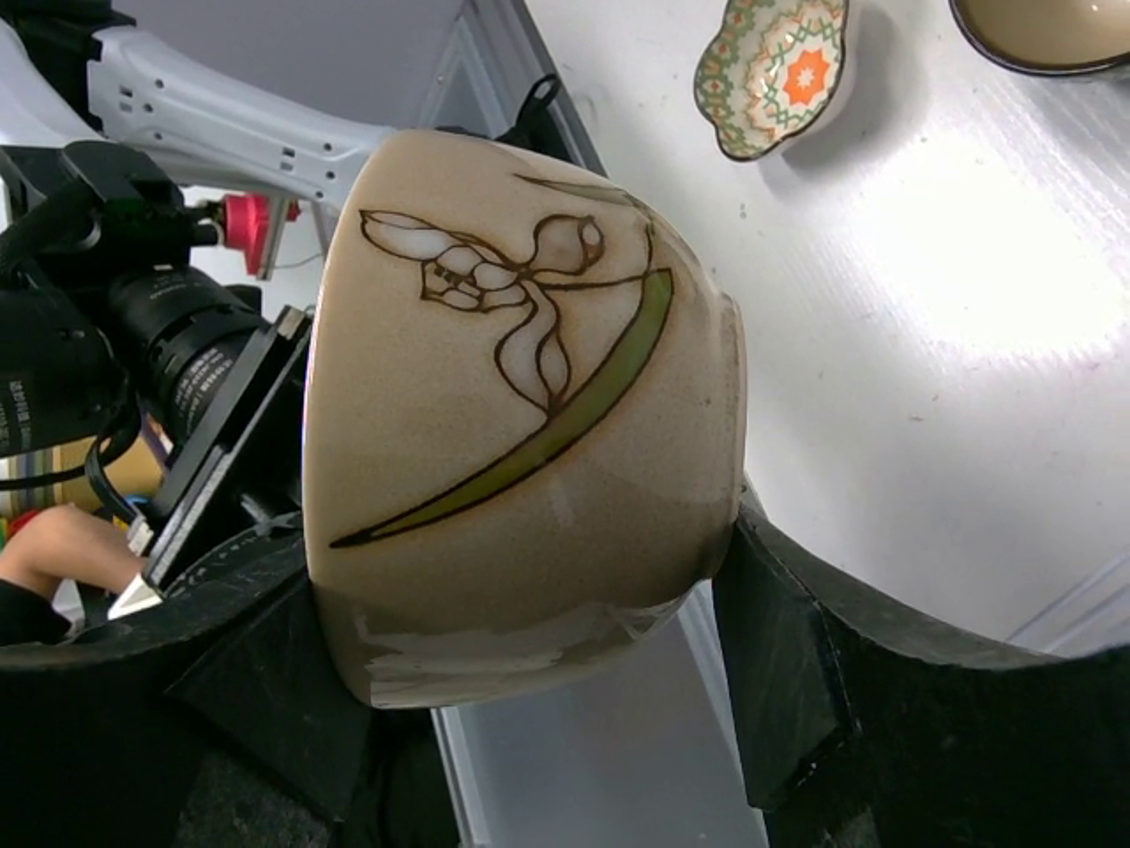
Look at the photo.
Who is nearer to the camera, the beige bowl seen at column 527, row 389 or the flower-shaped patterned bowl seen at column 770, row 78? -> the beige bowl
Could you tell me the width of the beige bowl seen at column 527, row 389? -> 68 mm
